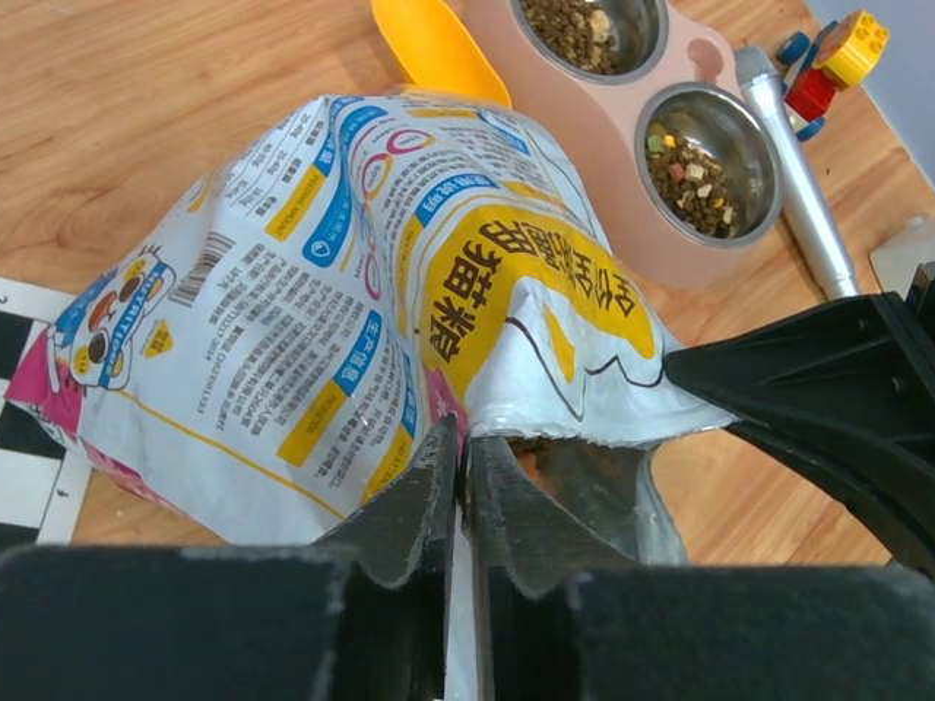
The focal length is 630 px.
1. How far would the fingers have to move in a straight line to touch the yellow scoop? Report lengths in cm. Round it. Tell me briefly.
I'd put it at 36 cm.
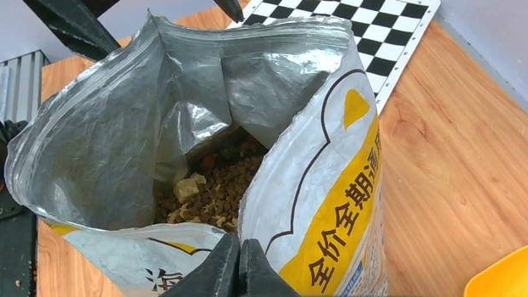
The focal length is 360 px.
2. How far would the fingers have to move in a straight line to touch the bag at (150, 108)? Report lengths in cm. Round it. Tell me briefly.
I'd put it at 14 cm.
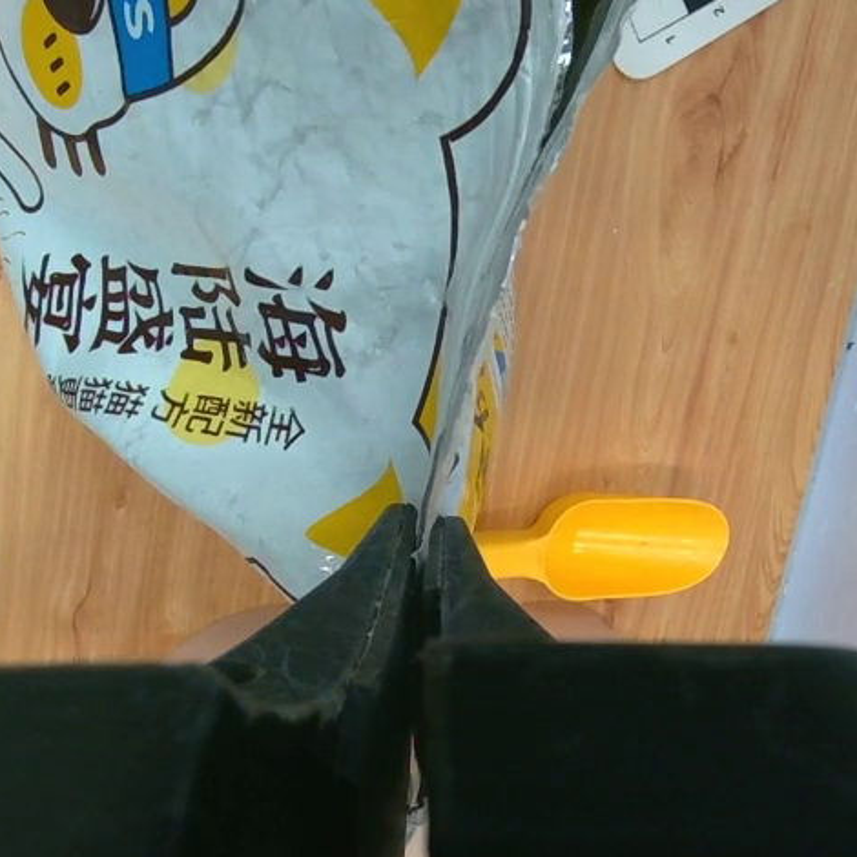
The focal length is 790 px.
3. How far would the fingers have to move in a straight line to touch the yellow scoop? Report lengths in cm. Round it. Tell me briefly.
I'd put it at 30 cm.
